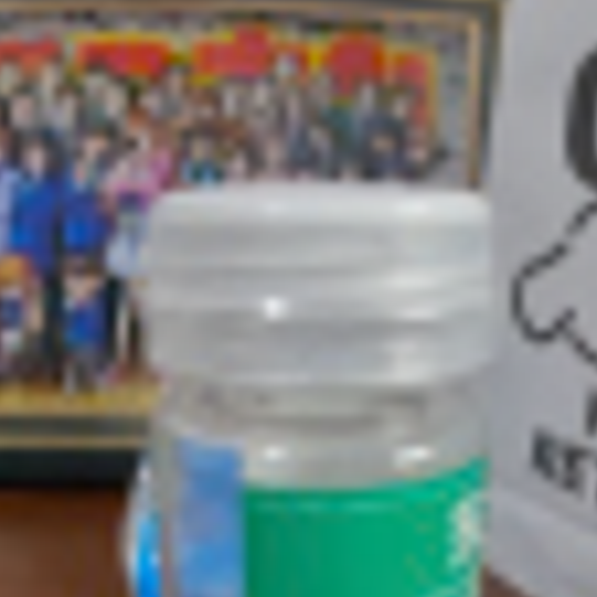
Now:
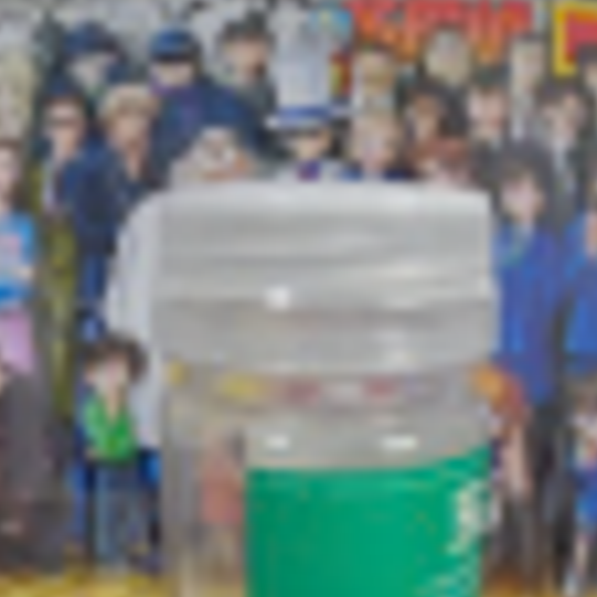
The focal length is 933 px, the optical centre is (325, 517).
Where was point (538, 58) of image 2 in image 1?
[59, 73]
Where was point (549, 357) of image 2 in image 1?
[55, 248]
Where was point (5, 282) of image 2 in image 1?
out of view
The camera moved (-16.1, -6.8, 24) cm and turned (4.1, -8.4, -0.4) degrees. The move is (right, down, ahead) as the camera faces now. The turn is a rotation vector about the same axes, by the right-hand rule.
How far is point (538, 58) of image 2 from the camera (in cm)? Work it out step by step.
Same point in image 1: (59, 73)
Lens distortion: too large to triangulate
Depth ≈ 30.5 cm
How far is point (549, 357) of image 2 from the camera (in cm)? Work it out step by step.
Same point in image 1: (55, 248)
Lens distortion: too large to triangulate
Depth ≈ 32.1 cm
